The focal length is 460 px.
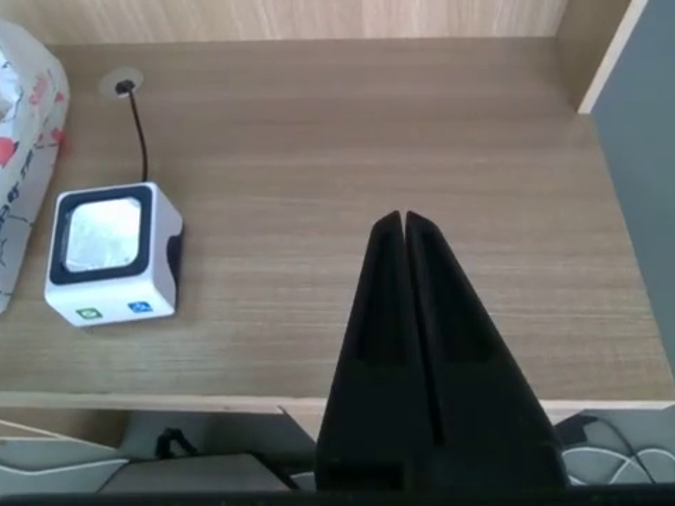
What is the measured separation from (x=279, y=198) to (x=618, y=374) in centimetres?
35.2

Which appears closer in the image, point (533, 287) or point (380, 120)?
point (533, 287)

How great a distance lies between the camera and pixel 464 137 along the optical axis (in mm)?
513

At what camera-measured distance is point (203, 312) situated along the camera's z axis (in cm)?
41.9

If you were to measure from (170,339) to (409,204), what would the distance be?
0.260 metres

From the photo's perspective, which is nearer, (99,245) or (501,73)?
(99,245)

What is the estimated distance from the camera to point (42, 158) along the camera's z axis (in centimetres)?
50.2

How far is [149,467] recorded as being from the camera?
955mm

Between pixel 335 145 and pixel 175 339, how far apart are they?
0.264 metres

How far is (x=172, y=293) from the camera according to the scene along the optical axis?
41.8 cm

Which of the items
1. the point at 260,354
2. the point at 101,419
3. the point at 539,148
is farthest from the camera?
the point at 101,419

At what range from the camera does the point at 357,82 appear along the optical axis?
567 millimetres

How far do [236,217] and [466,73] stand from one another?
1.101 feet

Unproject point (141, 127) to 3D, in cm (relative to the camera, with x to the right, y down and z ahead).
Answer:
(-22.7, -14.7, 54.5)

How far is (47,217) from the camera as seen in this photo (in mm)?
486

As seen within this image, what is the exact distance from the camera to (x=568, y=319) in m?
0.398

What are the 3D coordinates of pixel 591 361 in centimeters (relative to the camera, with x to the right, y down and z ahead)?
(21.6, 9.3, 37.6)
